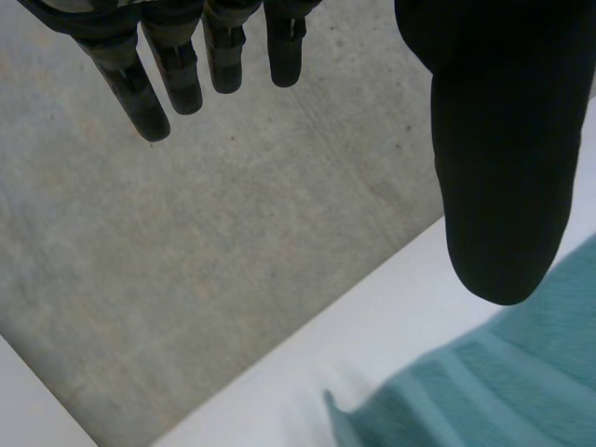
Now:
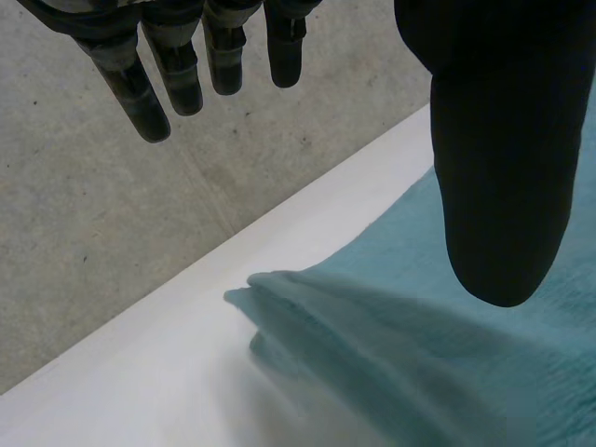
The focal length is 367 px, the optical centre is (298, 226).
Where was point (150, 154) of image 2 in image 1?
[323, 174]
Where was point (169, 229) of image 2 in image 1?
[343, 245]
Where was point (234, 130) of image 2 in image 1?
[396, 145]
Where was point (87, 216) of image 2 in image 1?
[274, 236]
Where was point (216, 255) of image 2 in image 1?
[391, 268]
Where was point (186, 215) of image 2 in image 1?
[357, 231]
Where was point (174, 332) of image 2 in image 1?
[391, 344]
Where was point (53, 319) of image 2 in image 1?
[250, 330]
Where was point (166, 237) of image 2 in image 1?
[340, 253]
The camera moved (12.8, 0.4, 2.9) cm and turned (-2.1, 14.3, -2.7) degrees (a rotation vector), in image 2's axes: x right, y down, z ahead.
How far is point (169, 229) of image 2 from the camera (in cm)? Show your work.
Match in image 1: (343, 245)
Lens distortion: small
Without the rotation = (343, 245) rotated by (2.1, -14.3, 2.7) degrees = (250, 231)
Disparity in x = 250 - 169 = 81 px
Pixels from centre = 250 - 298 = -48 px
Depth = (focal length · move right - pixels from centre · move ahead) / disparity = (367 · 12.8 - (-48) · 2.9) / 81 = (4697.6 - (-139.2)) / 81 = 4836.8 / 81 = 59.7 cm
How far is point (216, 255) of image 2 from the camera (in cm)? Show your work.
Match in image 1: (391, 268)
Lens distortion: small
Without the rotation = (391, 268) rotated by (2.1, -14.3, 2.7) degrees = (296, 255)
Disparity in x = 296 - 216 = 80 px
Pixels from centre = 296 - 298 = -2 px
Depth = (focal length · move right - pixels from centre · move ahead) / disparity = (367 · 12.8 - (-2) · 2.9) / 80 = (4697.6 - (-5.8)) / 80 = 4703.4 / 80 = 58.8 cm
